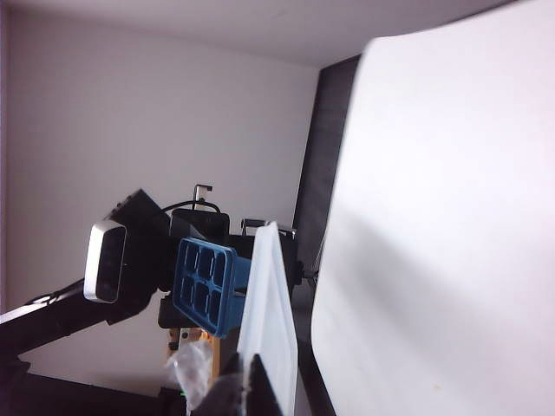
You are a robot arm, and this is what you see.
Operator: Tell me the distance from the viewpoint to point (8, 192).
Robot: 283.0cm
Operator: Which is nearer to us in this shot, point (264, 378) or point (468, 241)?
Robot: point (264, 378)
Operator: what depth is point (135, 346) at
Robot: 278.9cm
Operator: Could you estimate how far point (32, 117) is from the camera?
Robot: 264.3cm
